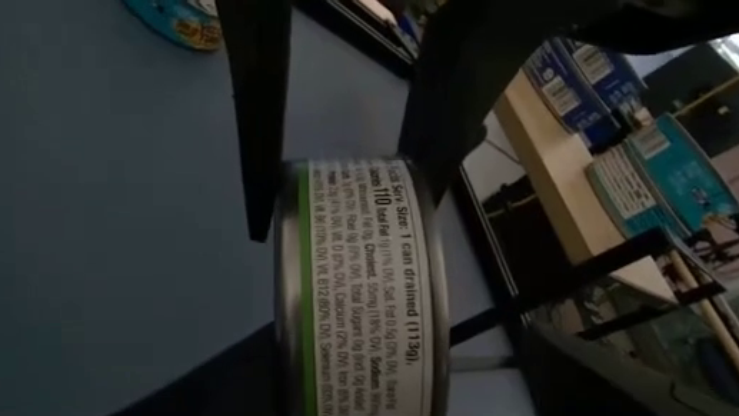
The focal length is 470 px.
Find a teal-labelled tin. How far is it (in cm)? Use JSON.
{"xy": [681, 173], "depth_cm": 30.2}
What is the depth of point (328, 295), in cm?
9.0
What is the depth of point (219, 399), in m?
0.067
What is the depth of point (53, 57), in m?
0.244
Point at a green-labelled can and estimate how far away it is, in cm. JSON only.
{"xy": [363, 328], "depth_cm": 9.0}
